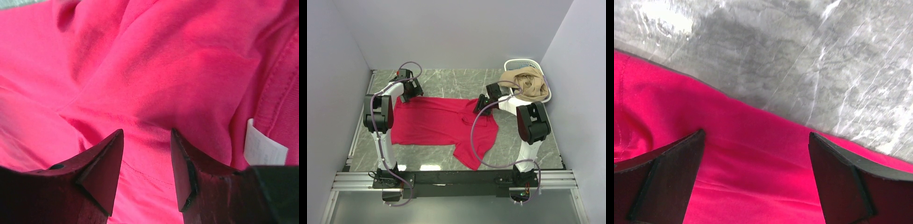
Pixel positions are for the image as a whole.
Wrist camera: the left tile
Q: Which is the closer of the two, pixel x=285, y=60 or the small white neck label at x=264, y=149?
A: pixel x=285, y=60
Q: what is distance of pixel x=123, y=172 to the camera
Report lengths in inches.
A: 7.7 in
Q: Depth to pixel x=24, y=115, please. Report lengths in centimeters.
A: 26.0 cm
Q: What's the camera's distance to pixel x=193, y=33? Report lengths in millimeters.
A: 107 mm
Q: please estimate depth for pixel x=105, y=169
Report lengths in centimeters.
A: 9.6 cm
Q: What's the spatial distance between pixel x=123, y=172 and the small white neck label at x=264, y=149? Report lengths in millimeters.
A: 136 mm
